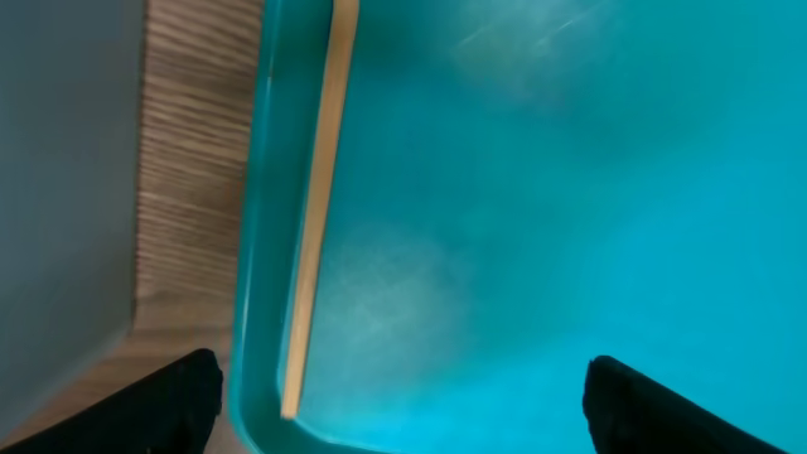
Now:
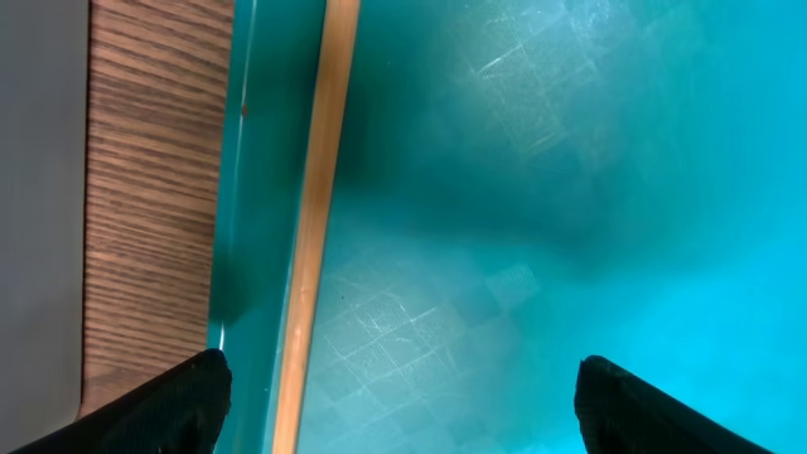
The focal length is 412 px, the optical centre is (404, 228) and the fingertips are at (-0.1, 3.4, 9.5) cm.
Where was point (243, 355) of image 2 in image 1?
[265, 271]
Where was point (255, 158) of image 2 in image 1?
[277, 114]
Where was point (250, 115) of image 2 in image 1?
[275, 79]
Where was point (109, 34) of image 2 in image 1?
[160, 13]
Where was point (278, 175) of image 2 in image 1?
[297, 127]
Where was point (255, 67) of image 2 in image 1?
[280, 45]
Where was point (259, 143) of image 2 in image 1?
[280, 102]
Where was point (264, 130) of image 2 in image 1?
[286, 92]
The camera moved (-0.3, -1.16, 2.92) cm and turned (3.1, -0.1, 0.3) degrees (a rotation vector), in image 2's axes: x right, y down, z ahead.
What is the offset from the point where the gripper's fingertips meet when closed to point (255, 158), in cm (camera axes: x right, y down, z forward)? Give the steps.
Match in image 1: (277, 114)
Lens distortion: small
Without the rotation = (277, 114) rotated by (-3.1, 0.1, -0.3) degrees = (279, 138)
Parallax in x = 279 - 255 = 24 px
Pixels from centre = 279 - 404 = -125 px
Depth = (focal length * move right - pixels from centre * move ahead) / parallax = (412 * (-0.3) - (-125) * 2.92) / 24 = (-123.6 - (-365)) / 24 = 241.4 / 24 = 10.1 cm
Right of the camera = (x - centre x) * depth / focal length = (255 - 404) * 10.1 / 412 = -3.7 cm
Down from the camera = (y - centre y) * depth / focal length = (158 - 228) * 10.1 / 412 = -1.7 cm
Offset = (right, down, depth) - fingertips = (-3.7, -1.7, 10.1) - (-0.1, 3.4, 9.5) = (-3.6, -5.1, 0.6) cm
Between the fingers? no
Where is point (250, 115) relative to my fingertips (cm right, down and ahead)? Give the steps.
Match in image 1: (275, 79)
Lens distortion: small
Without the rotation = (275, 79) rotated by (-3.1, 0.1, -0.3) degrees = (277, 104)
Parallax in x = 277 - 250 = 27 px
Pixels from centre = 277 - 404 = -127 px
Depth = (focal length * move right - pixels from centre * move ahead) / parallax = (412 * (-0.3) - (-127) * 2.92) / 27 = (-123.6 - (-370.84)) / 27 = 247.24 / 27 = 9.2 cm
Right of the camera = (x - centre x) * depth / focal length = (250 - 404) * 9.2 / 412 = -3.4 cm
Down from the camera = (y - centre y) * depth / focal length = (115 - 228) * 9.2 / 412 = -2.5 cm
Offset = (right, down, depth) - fingertips = (-3.4, -2.5, 9.2) - (-0.1, 3.4, 9.5) = (-3.3, -5.9, -0.3) cm
Between the fingers? no
